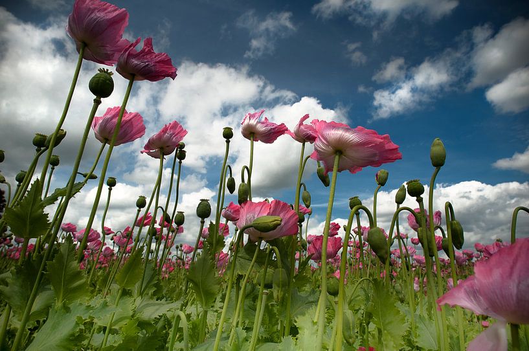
Can you tell how far the magenta poppy flower located at (352, 147) is from the camera? Depth: 39.6 cm.
Which one is closer to the lens, point (157, 66) or the green seed pod located at (378, 243), in this image? Going with the green seed pod located at (378, 243).
I'd like to know the distance between the magenta poppy flower located at (352, 147) and the green seed pod located at (378, 243). Around 10.2 cm.
Point (112, 49) nearer to the lens than point (502, 276)? Return a boolean. false
Camera-to-point (112, 41) range? Around 44.6 cm.
